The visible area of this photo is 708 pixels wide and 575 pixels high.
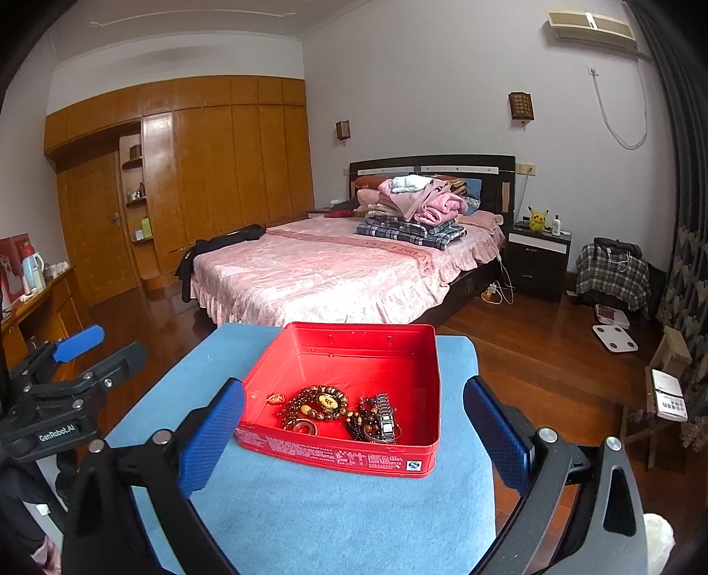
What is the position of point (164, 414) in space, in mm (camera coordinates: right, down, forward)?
(-317, 188, 344)

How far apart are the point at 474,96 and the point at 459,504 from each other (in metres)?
2.70

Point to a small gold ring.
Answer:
[275,398]

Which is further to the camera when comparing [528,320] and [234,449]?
[528,320]

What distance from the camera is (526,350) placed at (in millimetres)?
1201

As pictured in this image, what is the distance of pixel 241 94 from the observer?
2505mm

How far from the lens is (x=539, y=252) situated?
1.56 m

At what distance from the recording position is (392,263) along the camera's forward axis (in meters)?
1.13

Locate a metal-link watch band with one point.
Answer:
(386,423)

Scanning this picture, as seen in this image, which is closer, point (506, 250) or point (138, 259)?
point (506, 250)

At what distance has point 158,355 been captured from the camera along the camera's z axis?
146.6 cm

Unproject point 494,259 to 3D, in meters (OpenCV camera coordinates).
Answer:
(1.032, -0.314, 1.807)

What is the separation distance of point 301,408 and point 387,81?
318.7cm

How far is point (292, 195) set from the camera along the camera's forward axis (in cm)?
354.3

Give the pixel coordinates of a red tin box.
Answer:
(425,354)

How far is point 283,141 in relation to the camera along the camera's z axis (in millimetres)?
3177

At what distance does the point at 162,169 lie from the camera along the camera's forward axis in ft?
7.26

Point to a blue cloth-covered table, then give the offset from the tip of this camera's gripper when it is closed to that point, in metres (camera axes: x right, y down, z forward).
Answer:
(332, 509), offset (-0.024, 0.181, 0.095)

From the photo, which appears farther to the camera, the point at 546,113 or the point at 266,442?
the point at 546,113

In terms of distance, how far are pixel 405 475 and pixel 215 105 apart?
3759 mm

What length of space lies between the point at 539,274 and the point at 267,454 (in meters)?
1.98

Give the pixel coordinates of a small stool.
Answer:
[670,352]
